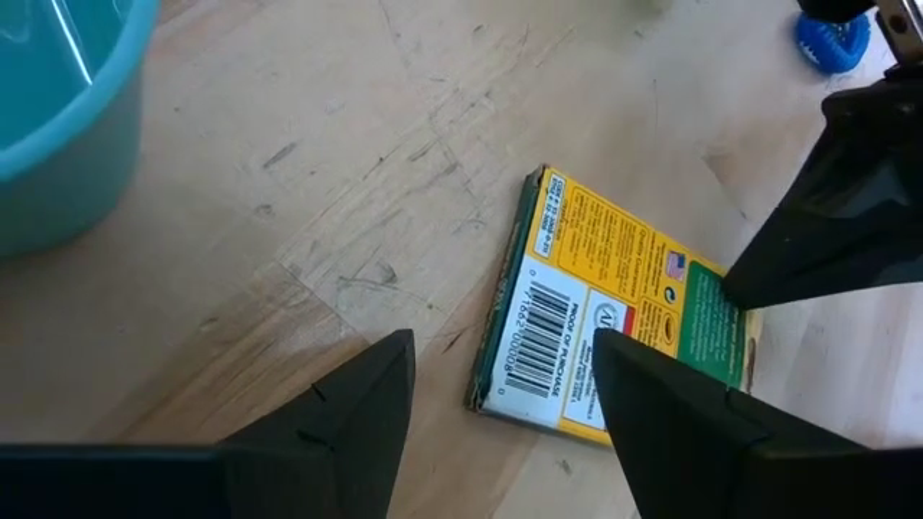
**Question:** Please find the distance between the teal bin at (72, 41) and the gripper's fingertips. In centimetres, please.
**Answer:** 10.9cm

